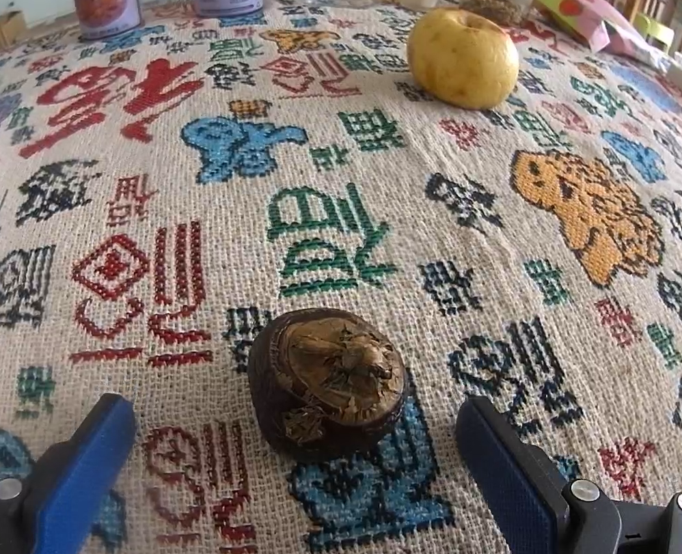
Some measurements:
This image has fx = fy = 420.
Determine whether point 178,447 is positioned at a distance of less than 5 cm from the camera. no
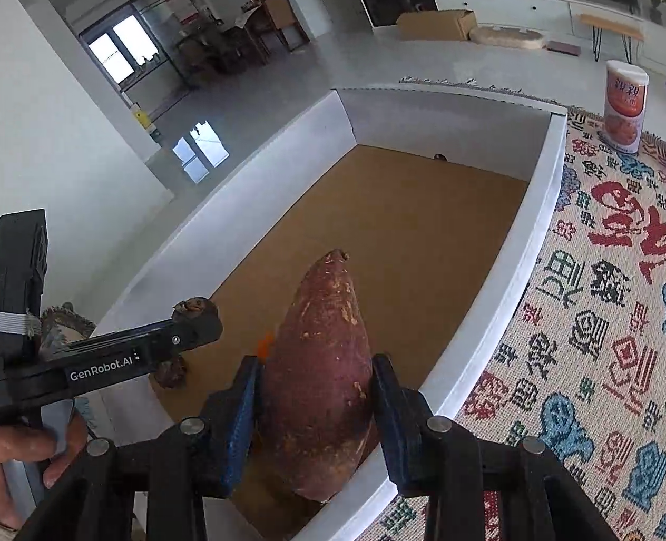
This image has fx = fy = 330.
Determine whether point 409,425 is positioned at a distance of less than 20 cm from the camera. yes
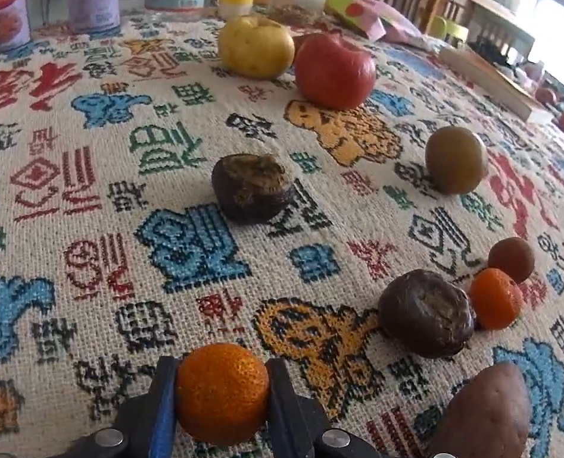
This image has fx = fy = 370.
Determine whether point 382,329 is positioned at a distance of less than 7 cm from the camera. no
